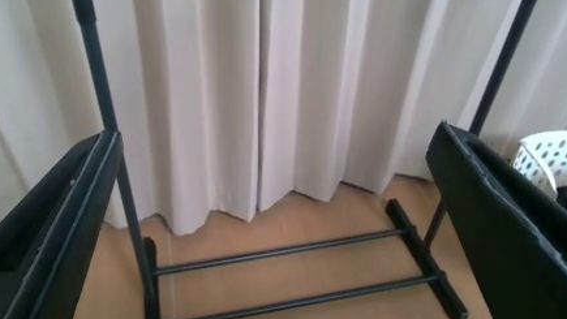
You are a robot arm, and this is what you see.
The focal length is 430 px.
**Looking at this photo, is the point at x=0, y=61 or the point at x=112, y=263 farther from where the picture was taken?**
The point at x=112, y=263

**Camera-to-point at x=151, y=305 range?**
102.9 cm

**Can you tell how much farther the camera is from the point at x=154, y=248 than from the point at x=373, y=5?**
16.2 cm

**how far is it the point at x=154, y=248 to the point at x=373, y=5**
86.2 cm

